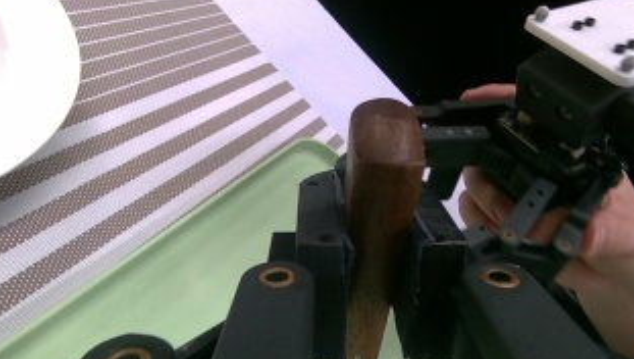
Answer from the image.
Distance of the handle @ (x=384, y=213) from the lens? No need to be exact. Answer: 0.08 m.
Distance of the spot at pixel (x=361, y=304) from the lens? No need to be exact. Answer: 0.10 m.
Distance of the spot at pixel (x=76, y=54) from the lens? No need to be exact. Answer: 0.24 m.
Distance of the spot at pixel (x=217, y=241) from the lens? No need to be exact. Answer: 0.27 m.
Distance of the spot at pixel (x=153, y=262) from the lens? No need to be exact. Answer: 0.23 m.
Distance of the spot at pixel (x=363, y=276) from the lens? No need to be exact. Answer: 0.09 m.
